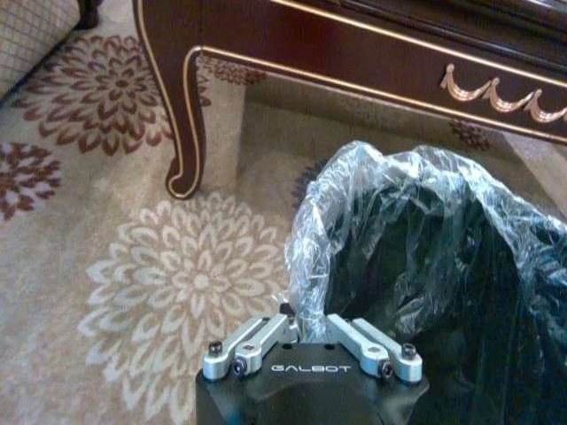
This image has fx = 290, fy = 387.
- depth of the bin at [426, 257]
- approx. 23 cm
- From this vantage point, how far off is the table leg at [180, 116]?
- approx. 63 cm
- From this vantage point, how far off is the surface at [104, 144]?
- approx. 80 cm
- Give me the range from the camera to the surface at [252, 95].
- approx. 111 cm
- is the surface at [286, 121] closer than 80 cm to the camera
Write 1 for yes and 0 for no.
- 0
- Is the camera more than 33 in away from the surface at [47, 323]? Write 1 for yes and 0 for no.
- 0
